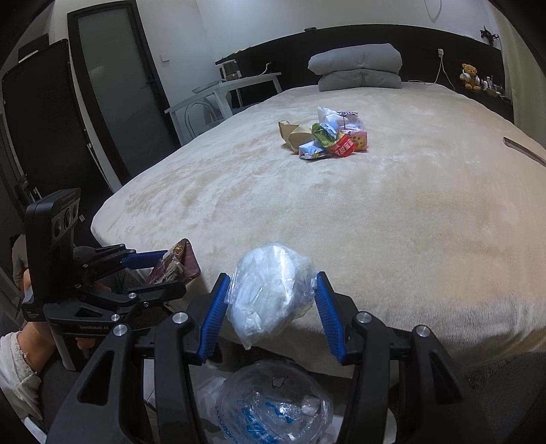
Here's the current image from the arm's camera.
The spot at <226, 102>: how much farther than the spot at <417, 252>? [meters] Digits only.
1.005
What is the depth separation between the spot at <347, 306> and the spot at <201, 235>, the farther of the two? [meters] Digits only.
0.186
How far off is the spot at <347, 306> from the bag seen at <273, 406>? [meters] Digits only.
0.538
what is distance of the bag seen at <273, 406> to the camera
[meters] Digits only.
0.399
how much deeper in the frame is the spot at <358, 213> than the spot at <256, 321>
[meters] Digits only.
0.107
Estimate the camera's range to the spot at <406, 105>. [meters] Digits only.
0.502
